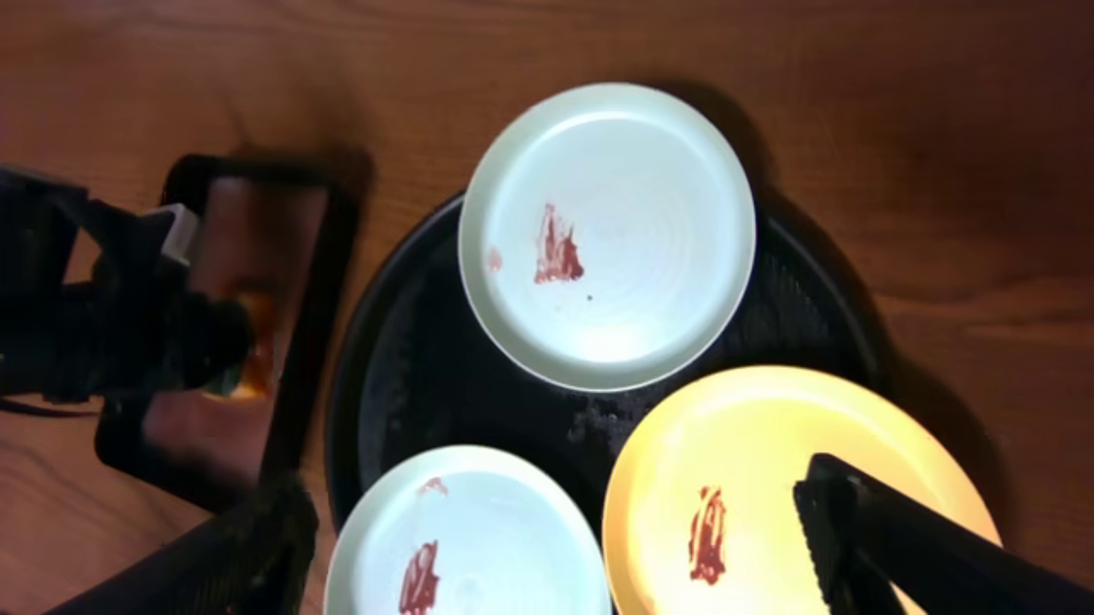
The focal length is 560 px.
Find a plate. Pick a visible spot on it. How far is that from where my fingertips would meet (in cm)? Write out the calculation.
Where the fingertips would meet: at (540, 509), depth ≈ 9.5 cm
Plate: at (609, 216), depth ≈ 35.1 cm
Ahead = object depth - fingertip depth = 35.1 - 9.5 = 25.6 cm
Right of the fingertips ≈ 4.3 cm
Down from the fingertips ≈ -9.1 cm
Total distance = sqrt(ahead^2 + right^2 + down^2) = sqrt(25.6^2 + 4.3^2 + (-9.1)^2) = 27.5 cm
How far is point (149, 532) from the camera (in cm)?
47.4
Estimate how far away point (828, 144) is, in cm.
32.9
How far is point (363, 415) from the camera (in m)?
0.411
